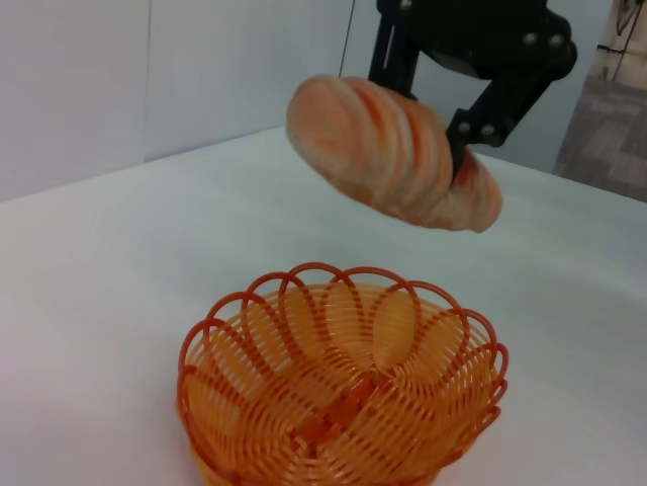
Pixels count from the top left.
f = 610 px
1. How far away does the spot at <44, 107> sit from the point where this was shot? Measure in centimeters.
about 45.2 centimeters
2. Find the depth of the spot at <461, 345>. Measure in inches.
about 12.7 inches
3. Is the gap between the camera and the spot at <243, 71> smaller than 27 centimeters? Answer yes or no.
no
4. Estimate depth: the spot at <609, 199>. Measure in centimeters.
about 70.0 centimeters
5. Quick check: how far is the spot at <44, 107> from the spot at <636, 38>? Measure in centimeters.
about 514.6 centimeters
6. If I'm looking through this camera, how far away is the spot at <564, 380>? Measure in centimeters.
about 36.0 centimeters
